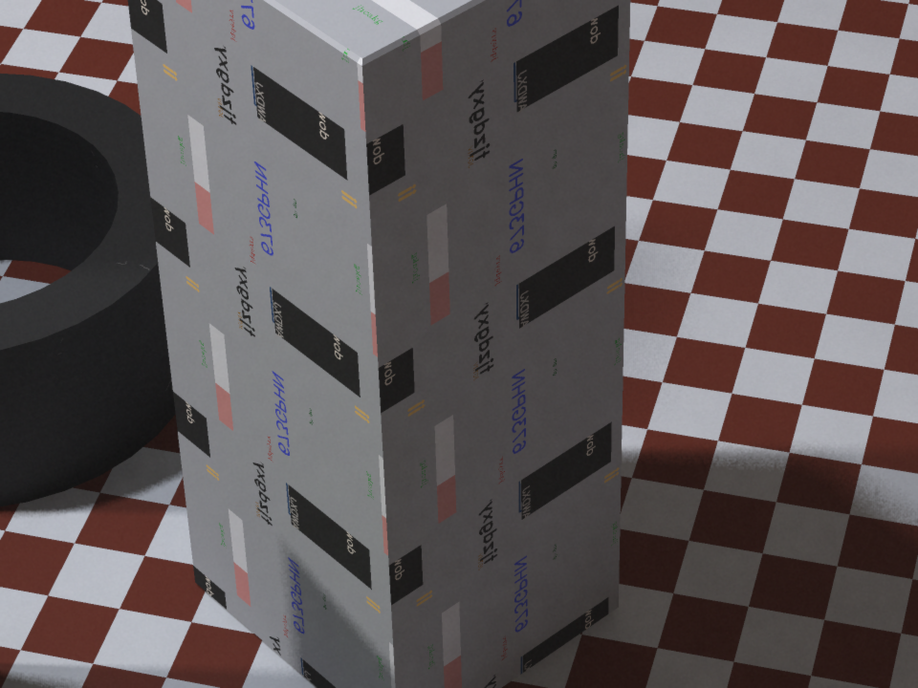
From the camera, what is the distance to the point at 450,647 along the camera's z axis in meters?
0.63

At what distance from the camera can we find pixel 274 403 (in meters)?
0.61

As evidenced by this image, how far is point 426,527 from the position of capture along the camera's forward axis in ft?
1.98

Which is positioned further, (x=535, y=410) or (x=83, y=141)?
(x=83, y=141)

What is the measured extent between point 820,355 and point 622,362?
0.411 ft

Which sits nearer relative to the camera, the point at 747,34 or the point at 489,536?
the point at 489,536

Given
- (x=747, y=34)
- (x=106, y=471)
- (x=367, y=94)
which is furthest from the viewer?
(x=747, y=34)

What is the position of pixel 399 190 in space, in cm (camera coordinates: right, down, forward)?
(-1.1, -2.8, 54.2)

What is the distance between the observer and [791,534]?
68.8 cm

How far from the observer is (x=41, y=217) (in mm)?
756

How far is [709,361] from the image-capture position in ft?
2.41

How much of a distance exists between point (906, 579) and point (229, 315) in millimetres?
175

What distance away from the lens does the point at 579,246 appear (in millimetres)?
590

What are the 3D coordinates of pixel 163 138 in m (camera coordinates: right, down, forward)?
(-0.058, -0.041, 0.589)

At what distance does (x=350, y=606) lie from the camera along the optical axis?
623mm

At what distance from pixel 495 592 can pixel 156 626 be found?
0.281 ft

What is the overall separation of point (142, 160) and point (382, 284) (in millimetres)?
182

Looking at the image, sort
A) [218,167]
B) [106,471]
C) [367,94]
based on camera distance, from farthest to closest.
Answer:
[106,471]
[218,167]
[367,94]

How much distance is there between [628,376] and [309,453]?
14.6cm

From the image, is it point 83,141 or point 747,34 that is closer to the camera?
point 83,141

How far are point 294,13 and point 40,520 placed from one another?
20.7 centimetres

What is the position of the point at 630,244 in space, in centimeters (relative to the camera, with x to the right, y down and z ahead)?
(4.4, -2.6, 76.8)

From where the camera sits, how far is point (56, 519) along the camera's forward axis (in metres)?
0.70
